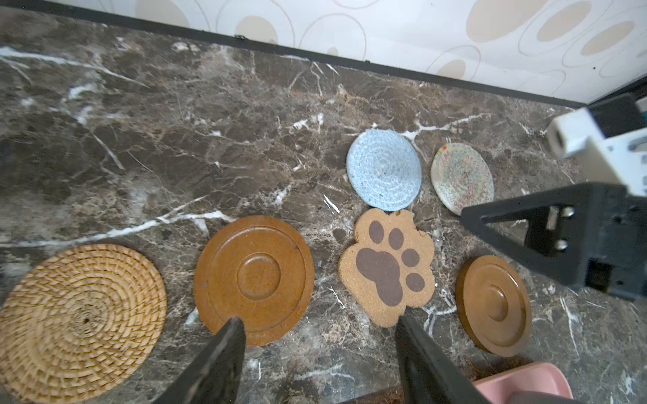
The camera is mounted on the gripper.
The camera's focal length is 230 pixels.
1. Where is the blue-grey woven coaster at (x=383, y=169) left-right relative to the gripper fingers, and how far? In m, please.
Right: 0.084 m.
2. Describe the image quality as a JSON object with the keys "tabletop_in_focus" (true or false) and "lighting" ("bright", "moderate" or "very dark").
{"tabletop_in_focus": true, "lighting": "moderate"}
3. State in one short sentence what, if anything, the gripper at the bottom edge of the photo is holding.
The gripper isn't holding anything.
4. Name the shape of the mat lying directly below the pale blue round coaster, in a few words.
A paw print
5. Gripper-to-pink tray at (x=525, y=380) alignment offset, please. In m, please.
Right: 0.247 m / down: 0.213 m.
